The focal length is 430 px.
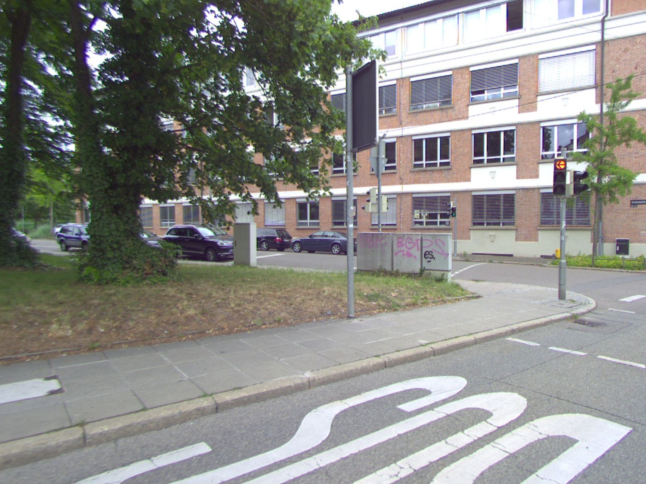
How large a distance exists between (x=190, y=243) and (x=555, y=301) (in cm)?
1716

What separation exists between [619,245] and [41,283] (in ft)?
80.7

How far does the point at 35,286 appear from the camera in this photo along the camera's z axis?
7.85m

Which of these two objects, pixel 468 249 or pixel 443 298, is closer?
pixel 443 298

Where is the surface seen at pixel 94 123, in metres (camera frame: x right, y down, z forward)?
(-4.17, -2.09, 8.16)

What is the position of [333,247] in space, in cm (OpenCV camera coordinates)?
(63, 29, 2566)

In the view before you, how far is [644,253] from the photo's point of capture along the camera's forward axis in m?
18.9

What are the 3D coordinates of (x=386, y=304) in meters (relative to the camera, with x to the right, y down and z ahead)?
(1.22, 1.13, 8.06)

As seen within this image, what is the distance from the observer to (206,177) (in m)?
13.8

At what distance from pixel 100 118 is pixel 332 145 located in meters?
4.27

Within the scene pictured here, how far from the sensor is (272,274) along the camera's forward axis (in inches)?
441

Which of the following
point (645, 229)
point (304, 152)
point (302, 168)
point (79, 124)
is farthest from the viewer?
point (645, 229)

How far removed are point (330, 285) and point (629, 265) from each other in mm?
15646

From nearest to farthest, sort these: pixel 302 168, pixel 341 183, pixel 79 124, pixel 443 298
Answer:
pixel 79 124, pixel 443 298, pixel 302 168, pixel 341 183

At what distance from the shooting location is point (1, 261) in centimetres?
1113

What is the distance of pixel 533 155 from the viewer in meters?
23.8

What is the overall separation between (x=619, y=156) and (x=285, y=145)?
20762 millimetres

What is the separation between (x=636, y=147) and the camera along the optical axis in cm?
2111

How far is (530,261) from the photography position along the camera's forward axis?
21314 mm

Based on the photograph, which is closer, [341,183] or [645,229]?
[645,229]

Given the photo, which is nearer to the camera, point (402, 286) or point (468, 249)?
point (402, 286)

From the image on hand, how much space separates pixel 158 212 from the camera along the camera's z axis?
4183cm

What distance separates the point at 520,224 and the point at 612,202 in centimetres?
470
